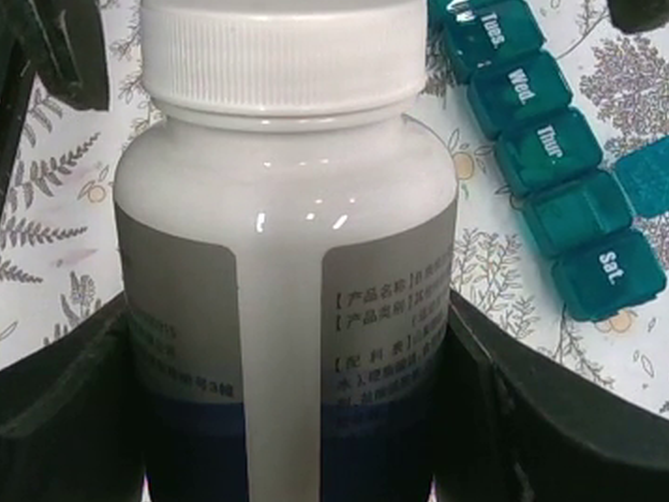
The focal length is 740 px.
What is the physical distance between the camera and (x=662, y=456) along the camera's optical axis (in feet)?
0.221

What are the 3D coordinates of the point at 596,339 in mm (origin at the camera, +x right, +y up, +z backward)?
(111, -37, -321)

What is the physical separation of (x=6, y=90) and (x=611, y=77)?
0.919 feet

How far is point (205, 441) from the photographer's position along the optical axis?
0.342 feet

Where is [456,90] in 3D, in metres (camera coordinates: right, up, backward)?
(0.056, 0.074, -0.339)

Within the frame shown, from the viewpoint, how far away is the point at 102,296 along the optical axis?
0.304 m

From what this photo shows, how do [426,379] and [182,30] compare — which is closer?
[182,30]

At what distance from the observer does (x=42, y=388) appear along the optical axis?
0.295 feet

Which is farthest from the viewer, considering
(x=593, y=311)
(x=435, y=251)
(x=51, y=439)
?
(x=593, y=311)

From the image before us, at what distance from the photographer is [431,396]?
11.6 cm

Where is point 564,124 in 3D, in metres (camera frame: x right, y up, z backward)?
(0.098, 0.054, -0.315)

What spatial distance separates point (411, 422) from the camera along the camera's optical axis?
0.363ft

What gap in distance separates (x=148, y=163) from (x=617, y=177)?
26.1cm

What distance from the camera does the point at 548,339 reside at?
31.9 centimetres

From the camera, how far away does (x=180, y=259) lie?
0.093 metres

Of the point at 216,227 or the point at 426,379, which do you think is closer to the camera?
the point at 216,227

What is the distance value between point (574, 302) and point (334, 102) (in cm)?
24.3

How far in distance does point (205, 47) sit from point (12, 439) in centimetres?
4.8

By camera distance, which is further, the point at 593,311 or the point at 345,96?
the point at 593,311

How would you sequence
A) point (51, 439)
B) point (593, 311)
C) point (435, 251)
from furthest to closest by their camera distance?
1. point (593, 311)
2. point (435, 251)
3. point (51, 439)

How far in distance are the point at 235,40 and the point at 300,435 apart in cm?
5.3

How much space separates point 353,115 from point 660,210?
25.4 cm

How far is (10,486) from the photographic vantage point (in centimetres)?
7.0
